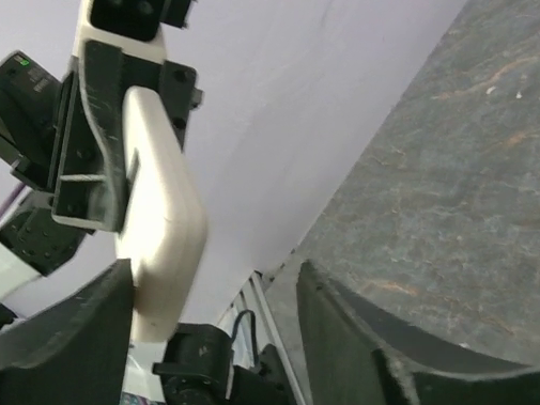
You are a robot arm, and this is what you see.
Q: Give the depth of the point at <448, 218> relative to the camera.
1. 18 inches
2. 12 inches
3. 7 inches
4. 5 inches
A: 1
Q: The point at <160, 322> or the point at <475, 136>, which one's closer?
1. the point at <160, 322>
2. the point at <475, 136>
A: 1
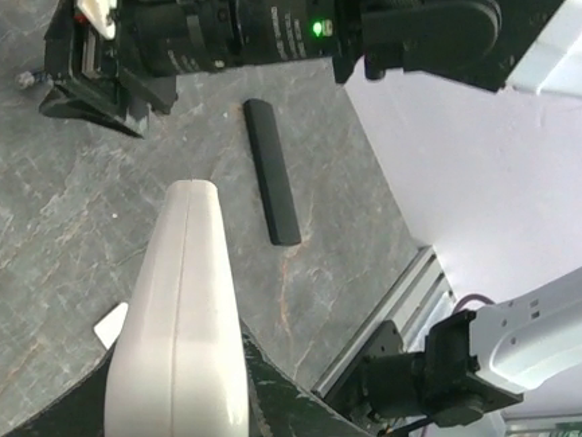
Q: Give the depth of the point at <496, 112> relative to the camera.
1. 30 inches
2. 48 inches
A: 1
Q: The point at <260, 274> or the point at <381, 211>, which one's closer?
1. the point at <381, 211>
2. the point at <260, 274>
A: 2
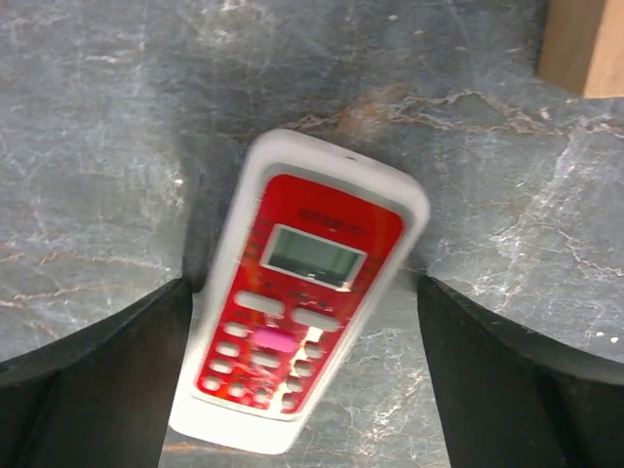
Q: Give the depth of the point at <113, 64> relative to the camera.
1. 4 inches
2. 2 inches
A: 1
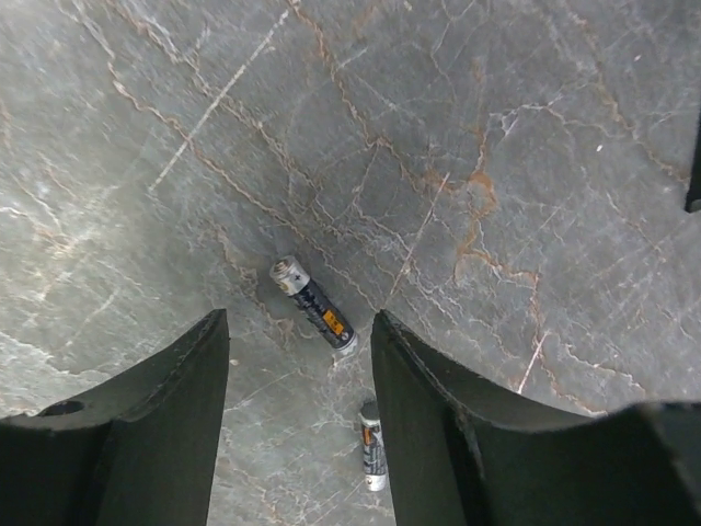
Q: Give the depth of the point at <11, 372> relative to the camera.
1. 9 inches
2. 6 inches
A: 2
